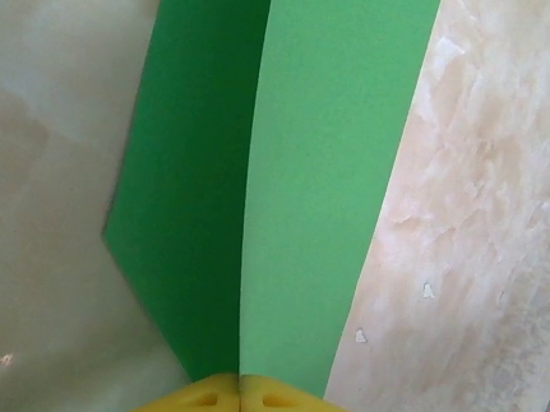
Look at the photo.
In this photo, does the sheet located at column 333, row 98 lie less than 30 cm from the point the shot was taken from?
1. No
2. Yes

2

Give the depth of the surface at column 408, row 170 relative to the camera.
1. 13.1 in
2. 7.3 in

2

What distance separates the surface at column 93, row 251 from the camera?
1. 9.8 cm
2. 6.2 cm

1

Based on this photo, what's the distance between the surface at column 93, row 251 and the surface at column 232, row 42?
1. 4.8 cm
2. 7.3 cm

1

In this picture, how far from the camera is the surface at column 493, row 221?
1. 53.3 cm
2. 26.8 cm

2

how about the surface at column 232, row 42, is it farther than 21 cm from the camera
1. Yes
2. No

2

